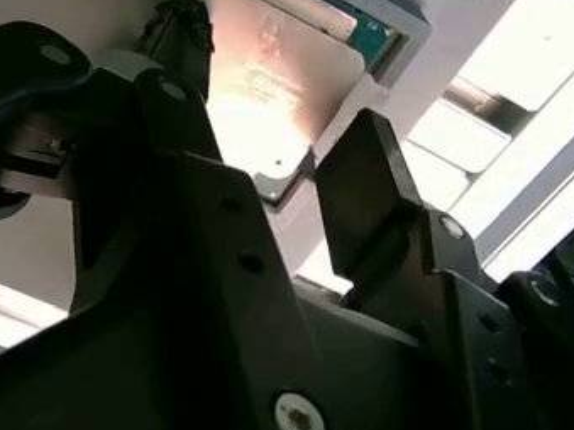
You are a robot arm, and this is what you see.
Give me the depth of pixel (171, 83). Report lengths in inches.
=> It's 4.5 inches away.
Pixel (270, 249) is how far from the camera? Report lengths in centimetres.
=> About 8.8 centimetres from the camera.
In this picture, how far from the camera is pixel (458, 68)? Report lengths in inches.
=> 6.6 inches, roughly.
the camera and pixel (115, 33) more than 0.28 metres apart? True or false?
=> false
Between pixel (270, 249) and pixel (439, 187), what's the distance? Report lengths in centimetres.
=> Around 11.8 centimetres, point to point.
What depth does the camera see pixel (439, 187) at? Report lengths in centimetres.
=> Approximately 19.6 centimetres.
